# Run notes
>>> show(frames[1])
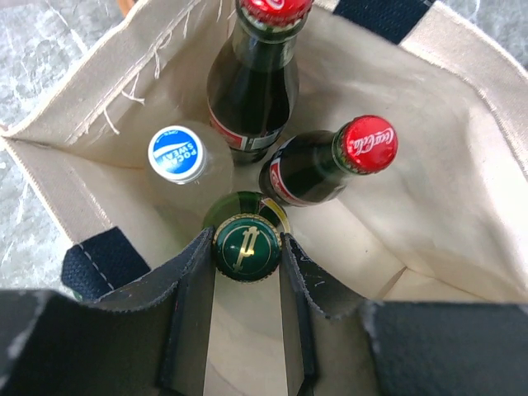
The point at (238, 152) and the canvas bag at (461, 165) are 16.0 centimeters apart.
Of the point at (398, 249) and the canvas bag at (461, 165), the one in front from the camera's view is the canvas bag at (461, 165).
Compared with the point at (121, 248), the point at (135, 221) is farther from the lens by 2.7 centimeters.
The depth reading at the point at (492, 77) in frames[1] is 15.6 centimeters.
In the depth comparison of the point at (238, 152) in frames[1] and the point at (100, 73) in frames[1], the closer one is the point at (100, 73) in frames[1].
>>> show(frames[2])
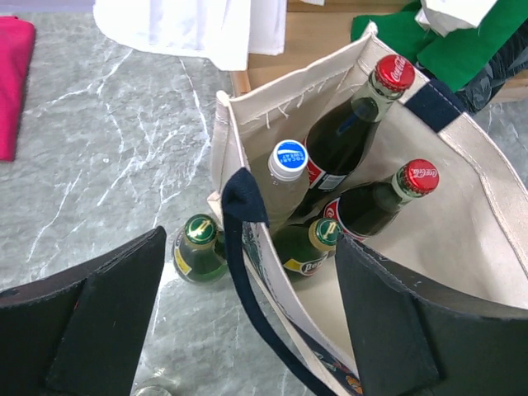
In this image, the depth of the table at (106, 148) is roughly 45.9 centimeters.
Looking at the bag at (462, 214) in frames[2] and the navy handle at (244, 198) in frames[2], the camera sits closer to the navy handle.
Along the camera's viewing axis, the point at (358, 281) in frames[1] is 39.8 centimeters out.
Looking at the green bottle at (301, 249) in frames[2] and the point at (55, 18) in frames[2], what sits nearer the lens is the green bottle at (301, 249) in frames[2].
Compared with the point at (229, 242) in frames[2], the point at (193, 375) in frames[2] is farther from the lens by 13.5 centimeters.
